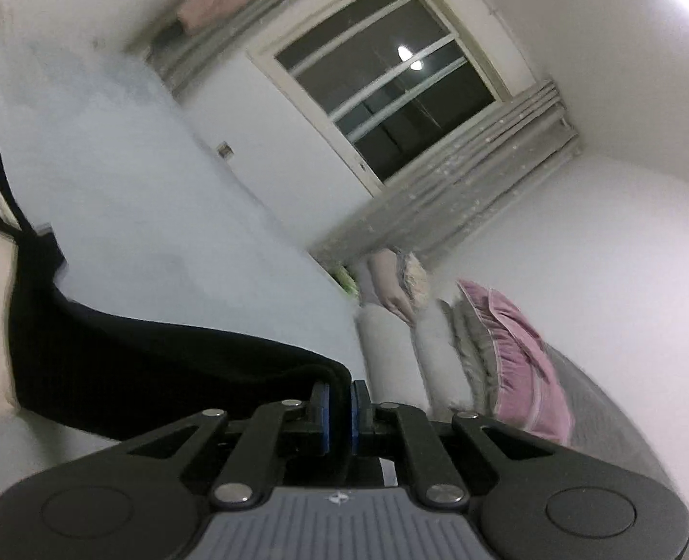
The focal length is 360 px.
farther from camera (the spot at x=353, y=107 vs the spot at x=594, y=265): The spot at x=353, y=107.
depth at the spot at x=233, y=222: 0.98 metres.
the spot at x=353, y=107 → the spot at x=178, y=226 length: 2.18 metres.
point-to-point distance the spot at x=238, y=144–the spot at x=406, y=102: 1.28 metres.
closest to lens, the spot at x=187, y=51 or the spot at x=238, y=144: The spot at x=187, y=51.
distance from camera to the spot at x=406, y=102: 2.50 metres.
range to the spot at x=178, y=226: 0.67 metres.
